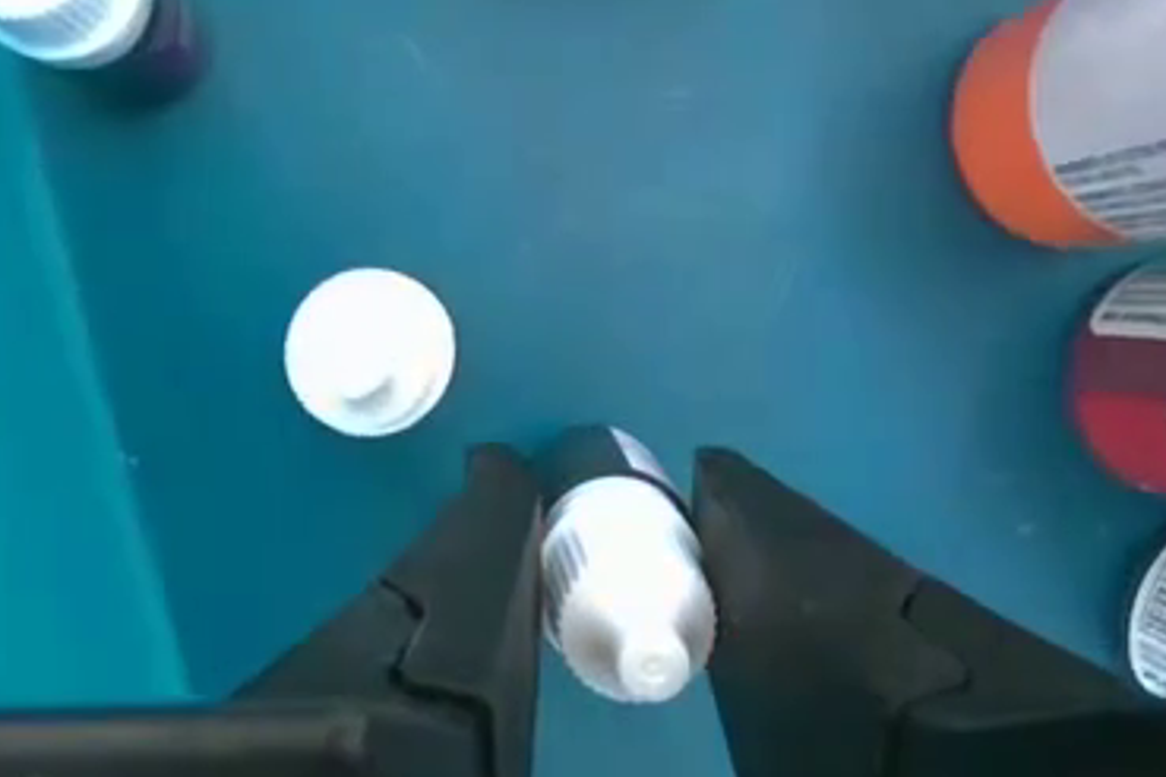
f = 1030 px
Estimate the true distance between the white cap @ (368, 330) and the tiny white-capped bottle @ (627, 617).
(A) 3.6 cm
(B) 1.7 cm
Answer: (A)
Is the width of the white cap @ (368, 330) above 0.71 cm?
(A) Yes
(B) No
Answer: (A)
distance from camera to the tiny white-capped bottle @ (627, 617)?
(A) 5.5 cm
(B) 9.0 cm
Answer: (B)
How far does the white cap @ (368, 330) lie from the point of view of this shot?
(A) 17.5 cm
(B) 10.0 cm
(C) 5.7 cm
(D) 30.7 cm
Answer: (B)
